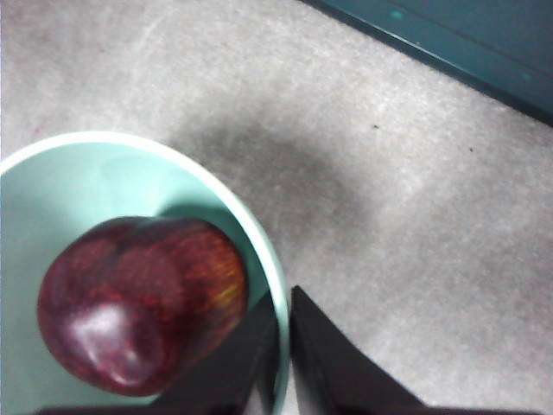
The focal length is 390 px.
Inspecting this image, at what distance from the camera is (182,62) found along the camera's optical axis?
17.0cm

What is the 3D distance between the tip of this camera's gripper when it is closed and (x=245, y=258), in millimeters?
31

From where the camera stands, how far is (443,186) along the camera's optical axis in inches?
5.55

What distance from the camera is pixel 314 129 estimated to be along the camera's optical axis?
0.505 feet

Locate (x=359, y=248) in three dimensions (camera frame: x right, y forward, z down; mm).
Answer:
(29, 149, 16)

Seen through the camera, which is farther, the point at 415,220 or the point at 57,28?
the point at 57,28

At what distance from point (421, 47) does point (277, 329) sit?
0.11 meters

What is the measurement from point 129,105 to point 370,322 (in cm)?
13.9

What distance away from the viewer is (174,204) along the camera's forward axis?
15.0 cm

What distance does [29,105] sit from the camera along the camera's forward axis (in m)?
0.19

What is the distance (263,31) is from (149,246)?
99 millimetres

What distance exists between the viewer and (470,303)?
0.14m

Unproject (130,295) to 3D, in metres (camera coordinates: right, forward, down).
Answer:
(-0.042, 0.107, 0.024)

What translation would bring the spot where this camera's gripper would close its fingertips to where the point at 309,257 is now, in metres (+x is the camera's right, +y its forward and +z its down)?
(0.009, 0.031, -0.010)

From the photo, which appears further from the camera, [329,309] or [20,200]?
[329,309]

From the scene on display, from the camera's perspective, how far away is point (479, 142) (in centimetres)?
13.8

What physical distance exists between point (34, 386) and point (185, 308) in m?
0.07

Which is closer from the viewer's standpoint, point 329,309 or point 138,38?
point 329,309

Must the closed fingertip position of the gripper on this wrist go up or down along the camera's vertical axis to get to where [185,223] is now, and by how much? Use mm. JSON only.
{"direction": "up", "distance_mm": 24}

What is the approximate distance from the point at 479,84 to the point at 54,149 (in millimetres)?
138

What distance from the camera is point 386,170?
0.480 ft

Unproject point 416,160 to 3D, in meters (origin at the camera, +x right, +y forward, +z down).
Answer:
(0.049, 0.144, -0.017)

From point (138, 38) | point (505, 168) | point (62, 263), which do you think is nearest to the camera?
point (62, 263)

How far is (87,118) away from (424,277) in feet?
0.54

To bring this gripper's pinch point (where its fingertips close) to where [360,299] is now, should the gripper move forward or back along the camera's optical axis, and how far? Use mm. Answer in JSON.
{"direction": "forward", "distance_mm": 25}

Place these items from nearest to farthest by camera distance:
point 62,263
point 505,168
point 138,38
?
point 62,263
point 505,168
point 138,38

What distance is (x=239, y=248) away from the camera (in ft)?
0.49
